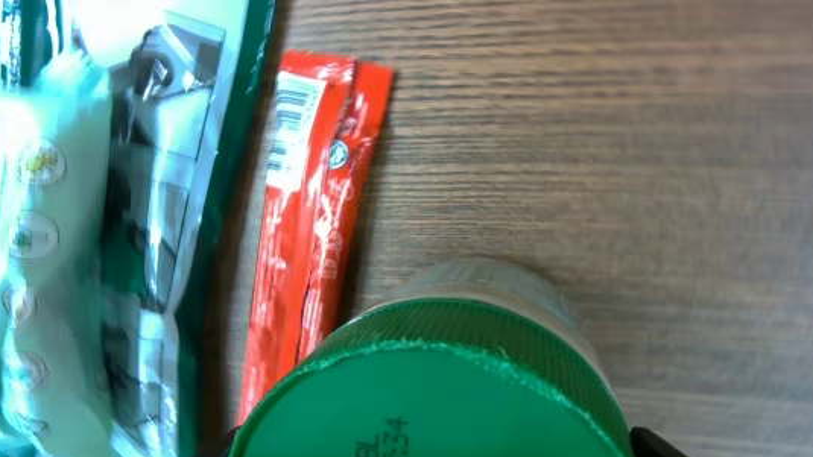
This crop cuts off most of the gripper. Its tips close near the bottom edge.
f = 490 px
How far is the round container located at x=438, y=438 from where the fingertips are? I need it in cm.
~3.0 cm

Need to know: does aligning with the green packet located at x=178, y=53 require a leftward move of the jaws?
Yes

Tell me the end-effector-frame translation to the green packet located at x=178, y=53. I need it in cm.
7.5 cm left, 7.0 cm up, 8.0 cm forward

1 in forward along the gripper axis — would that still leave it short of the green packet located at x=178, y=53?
Yes

